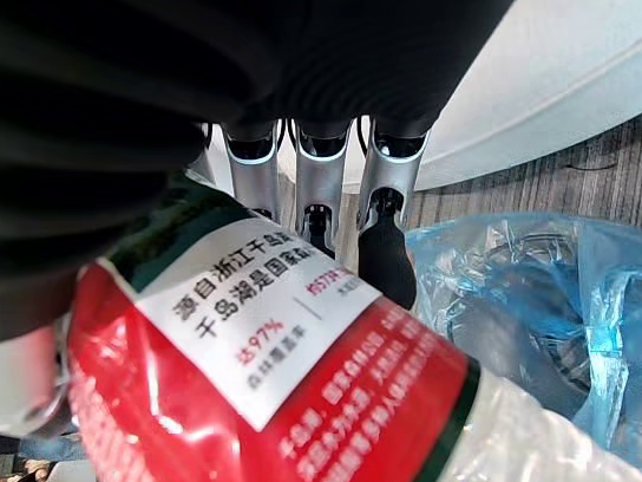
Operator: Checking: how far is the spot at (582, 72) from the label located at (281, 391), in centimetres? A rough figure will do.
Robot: 42 centimetres
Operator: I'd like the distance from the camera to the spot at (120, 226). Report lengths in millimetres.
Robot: 63 millimetres
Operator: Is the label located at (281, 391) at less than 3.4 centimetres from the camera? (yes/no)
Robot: no
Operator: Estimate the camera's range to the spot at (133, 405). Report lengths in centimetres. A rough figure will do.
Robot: 6 centimetres
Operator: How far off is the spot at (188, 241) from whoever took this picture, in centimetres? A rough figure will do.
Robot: 8 centimetres
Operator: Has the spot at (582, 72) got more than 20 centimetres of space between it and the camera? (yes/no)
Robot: yes
